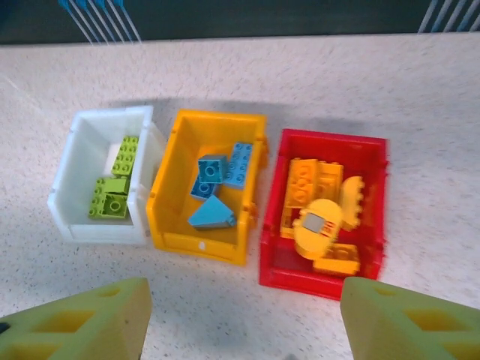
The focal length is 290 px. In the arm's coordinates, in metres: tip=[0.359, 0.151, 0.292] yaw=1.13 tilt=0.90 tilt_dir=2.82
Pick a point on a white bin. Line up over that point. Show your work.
White bin: at (75, 180)
Where the gripper would land: (280, 311)
Gap right in the picture ~ -0.273 m
Gap up in the picture ~ 0.169 m
Picture right, in the arm's axes = (cos(yaw), sin(yaw)) = (cos(1.13), sin(1.13)) = (0.427, 0.904)
Picture up, in the arm's axes = (-sin(yaw), cos(yaw)) = (-0.904, 0.427)
Move = gap right * picture right + gap up * picture up = -0.273 * (0.427, 0.904) + 0.169 * (-0.904, 0.427) = (-0.269, -0.175) m
New position = tip + move = (0.359, 0.151) + (-0.269, -0.175) = (0.090, -0.024) m
Length of the move = sqrt((-0.269)**2 + (-0.175)**2) = 0.321 m
Lined up to begin with (within 0.02 m)? 0.321 >= 0.02, so no
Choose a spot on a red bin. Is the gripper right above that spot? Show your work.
Red bin: at (300, 274)
Where the gripper would land: (280, 311)
Gap right in the picture ~ 0.025 m
Gap up in the picture ~ 0.037 m
Picture right, in the arm's axes = (cos(yaw), sin(yaw)) = (cos(1.13), sin(1.13)) = (0.427, 0.904)
Picture up, in the arm's axes = (-sin(yaw), cos(yaw)) = (-0.904, 0.427)
Move = gap right * picture right + gap up * picture up = 0.025 * (0.427, 0.904) + 0.037 * (-0.904, 0.427) = (-0.023, 0.038) m
New position = tip + move = (0.359, 0.151) + (-0.023, 0.038) = (0.336, 0.189) m
Length of the move = sqrt((-0.023)**2 + 0.038**2) = 0.044 m
Lined up (within 0.02 m)? 0.044 >= 0.02, so no
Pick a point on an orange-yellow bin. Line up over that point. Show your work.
Orange-yellow bin: at (199, 244)
Where the gripper would land: (280, 311)
Gap right in the picture ~ -0.091 m
Gap up in the picture ~ 0.075 m
Picture right, in the arm's axes = (cos(yaw), sin(yaw)) = (cos(1.13), sin(1.13)) = (0.427, 0.904)
Picture up, in the arm's axes = (-sin(yaw), cos(yaw)) = (-0.904, 0.427)
Move = gap right * picture right + gap up * picture up = -0.091 * (0.427, 0.904) + 0.075 * (-0.904, 0.427) = (-0.107, -0.050) m
New position = tip + move = (0.359, 0.151) + (-0.107, -0.050) = (0.252, 0.101) m
Length of the move = sqrt((-0.107)**2 + (-0.050)**2) = 0.118 m
Lined up to begin with (within 0.02 m)? 0.118 >= 0.02, so no
